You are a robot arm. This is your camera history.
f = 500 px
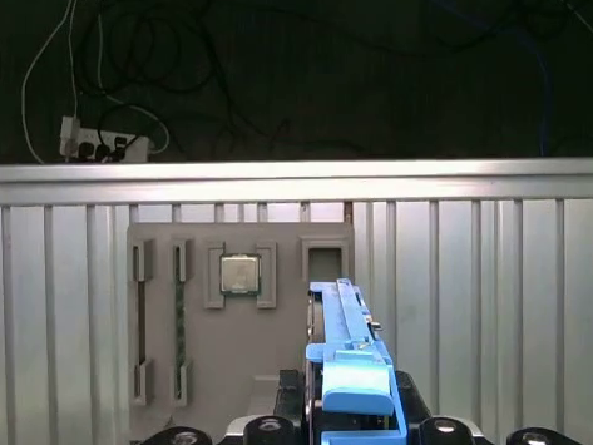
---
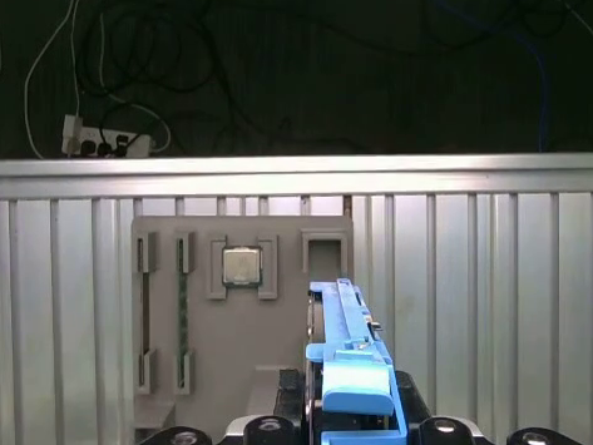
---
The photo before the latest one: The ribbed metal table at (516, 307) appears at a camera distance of 46.3 cm.
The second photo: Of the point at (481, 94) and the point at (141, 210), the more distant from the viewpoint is the point at (481, 94).
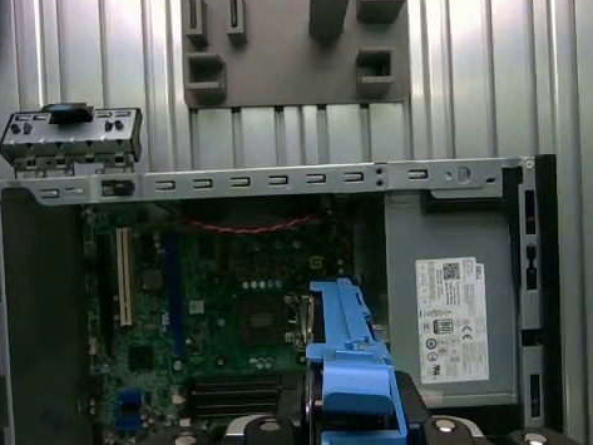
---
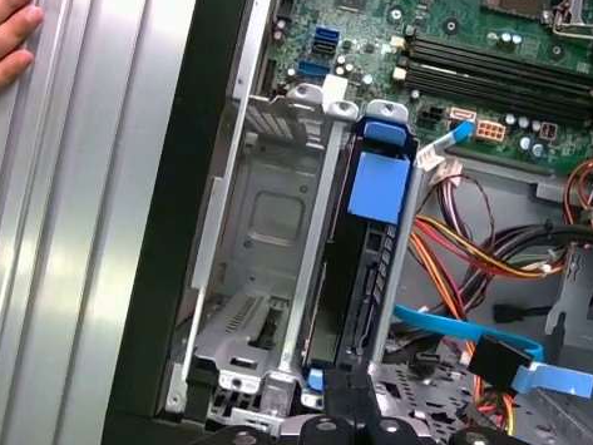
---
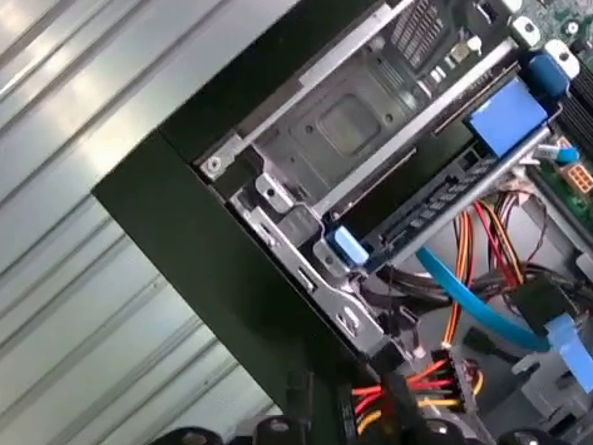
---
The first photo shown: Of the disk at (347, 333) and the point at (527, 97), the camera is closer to the disk at (347, 333).
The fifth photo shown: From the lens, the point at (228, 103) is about 18.4 cm away.
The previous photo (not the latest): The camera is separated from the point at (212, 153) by 19.0 cm.
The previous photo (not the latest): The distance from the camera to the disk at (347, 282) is 20.9 cm.
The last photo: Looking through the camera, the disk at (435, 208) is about 20.5 cm away.
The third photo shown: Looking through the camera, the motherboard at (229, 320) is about 45.5 cm away.
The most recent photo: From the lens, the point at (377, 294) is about 29.6 cm away.
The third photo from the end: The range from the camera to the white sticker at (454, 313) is 30.6 cm.
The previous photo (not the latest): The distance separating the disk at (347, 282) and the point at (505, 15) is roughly 24.1 cm.
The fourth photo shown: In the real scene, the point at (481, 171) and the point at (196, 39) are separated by 23.7 cm, point to point.
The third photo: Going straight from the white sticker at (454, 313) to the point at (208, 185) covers 16.9 cm.
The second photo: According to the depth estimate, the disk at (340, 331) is 17.6 cm from the camera.
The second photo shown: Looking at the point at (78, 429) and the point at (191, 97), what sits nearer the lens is the point at (78, 429).
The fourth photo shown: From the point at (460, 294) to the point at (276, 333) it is 11.0 cm.
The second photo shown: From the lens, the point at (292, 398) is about 13.4 cm away.
